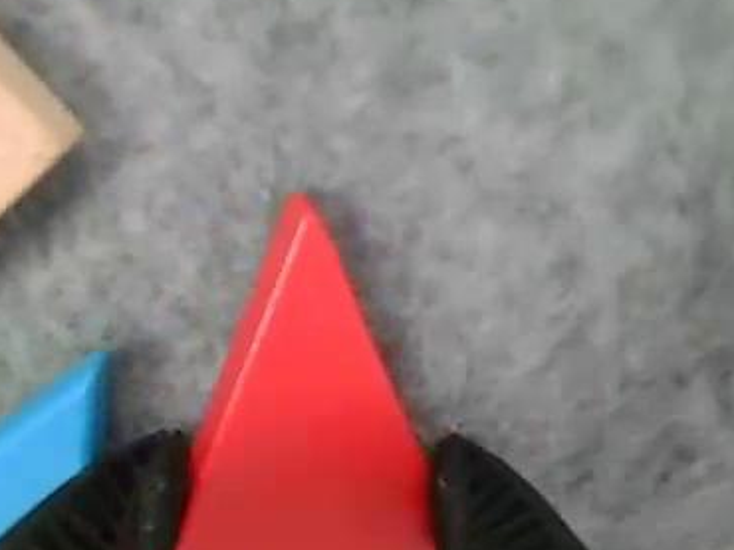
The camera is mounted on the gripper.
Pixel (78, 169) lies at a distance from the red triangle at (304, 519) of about 5.2 cm.
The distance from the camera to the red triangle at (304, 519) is 11.4 cm.
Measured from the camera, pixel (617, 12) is 10.1 cm away.
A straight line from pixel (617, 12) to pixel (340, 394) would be 5.1 cm long.
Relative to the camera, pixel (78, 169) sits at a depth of 10.2 cm.
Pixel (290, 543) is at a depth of 11.5 cm.
